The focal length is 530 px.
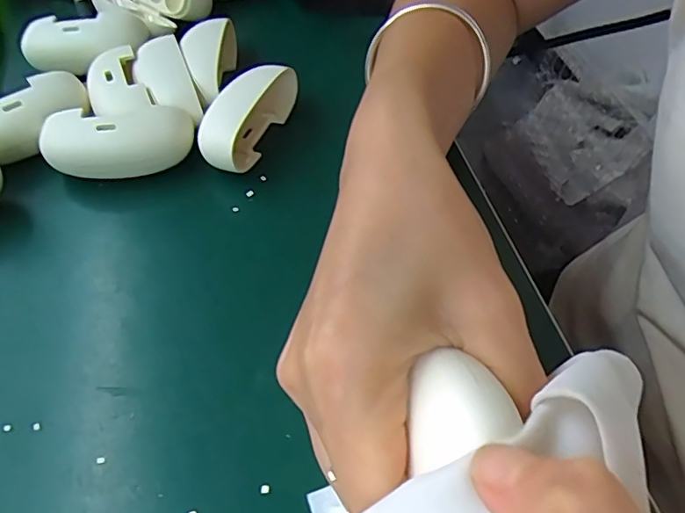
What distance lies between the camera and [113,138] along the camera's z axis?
24.3 centimetres

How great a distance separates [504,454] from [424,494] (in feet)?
0.060

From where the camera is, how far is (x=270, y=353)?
7.98 inches

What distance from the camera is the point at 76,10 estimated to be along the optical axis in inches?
14.21

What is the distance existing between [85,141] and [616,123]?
964 millimetres

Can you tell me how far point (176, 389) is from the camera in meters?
0.194

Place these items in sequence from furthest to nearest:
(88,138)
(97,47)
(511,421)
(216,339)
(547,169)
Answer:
(547,169) > (97,47) > (88,138) > (216,339) > (511,421)

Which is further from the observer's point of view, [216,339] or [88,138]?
[88,138]

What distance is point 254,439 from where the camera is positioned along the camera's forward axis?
18.2cm

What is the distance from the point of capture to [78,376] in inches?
7.83

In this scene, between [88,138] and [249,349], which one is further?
[88,138]

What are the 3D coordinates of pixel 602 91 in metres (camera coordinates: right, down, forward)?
(0.456, -0.290, 0.937)

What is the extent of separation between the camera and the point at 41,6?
37.4 centimetres

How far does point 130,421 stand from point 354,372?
10.3cm

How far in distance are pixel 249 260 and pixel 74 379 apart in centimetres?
8.2

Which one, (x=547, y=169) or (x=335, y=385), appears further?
(x=547, y=169)

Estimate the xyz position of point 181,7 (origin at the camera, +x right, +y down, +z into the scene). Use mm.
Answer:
(-96, -149, 319)

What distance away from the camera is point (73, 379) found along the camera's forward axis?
0.649 feet

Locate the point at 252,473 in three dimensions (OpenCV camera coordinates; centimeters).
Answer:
(-3.0, 7.1, 17.6)

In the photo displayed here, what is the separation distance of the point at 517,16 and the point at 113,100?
0.724ft

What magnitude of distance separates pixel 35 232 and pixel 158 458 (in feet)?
0.466

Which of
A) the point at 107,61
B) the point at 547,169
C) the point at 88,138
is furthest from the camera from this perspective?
the point at 547,169

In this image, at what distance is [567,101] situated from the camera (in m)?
1.010
